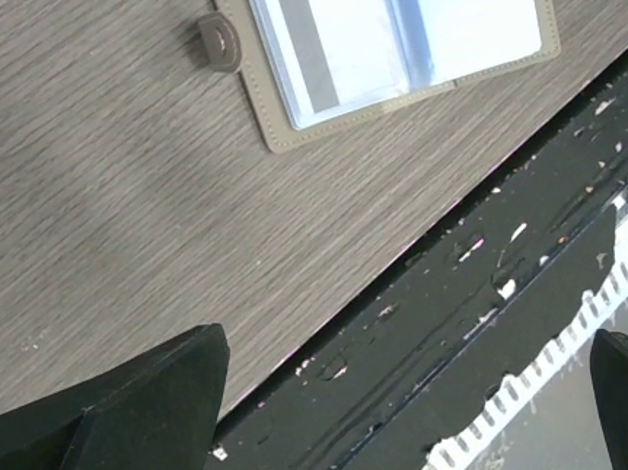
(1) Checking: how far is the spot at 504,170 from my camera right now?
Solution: 34.1 cm
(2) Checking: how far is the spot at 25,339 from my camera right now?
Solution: 27.0 cm
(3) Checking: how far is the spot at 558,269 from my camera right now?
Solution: 36.0 cm
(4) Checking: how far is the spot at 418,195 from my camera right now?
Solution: 32.1 cm
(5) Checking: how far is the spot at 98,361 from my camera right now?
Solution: 28.1 cm
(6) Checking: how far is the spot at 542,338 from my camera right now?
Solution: 36.4 cm
